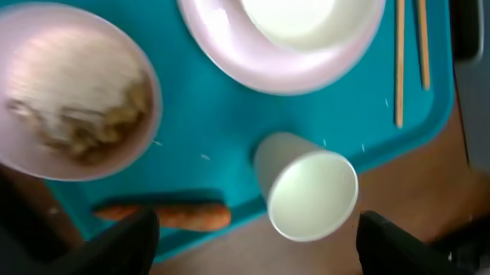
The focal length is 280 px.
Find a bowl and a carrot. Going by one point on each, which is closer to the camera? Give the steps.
Bowl: at (37, 46), depth ≈ 19.6 cm
Carrot: at (177, 216), depth ≈ 25.7 cm
Compare the depths: 19.6 < 25.7
Answer: bowl
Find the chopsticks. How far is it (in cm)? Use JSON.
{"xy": [401, 46], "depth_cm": 29.2}
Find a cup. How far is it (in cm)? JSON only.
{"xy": [313, 194], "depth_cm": 22.5}
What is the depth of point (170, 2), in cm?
22.7
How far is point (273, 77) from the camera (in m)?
0.26
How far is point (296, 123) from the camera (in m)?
0.29
